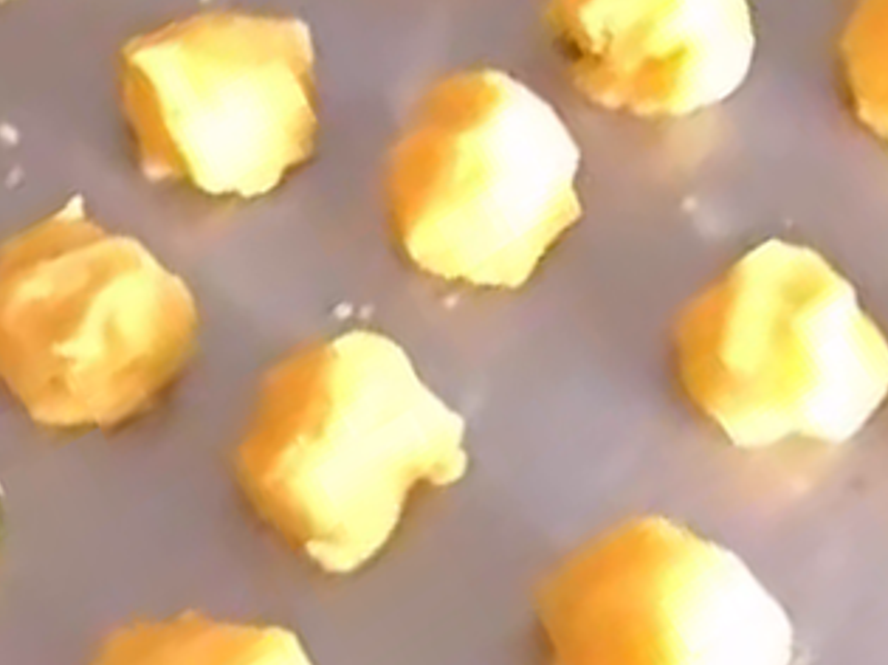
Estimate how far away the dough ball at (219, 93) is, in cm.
38.5
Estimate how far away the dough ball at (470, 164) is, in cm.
37.4
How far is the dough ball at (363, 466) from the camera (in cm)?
34.7
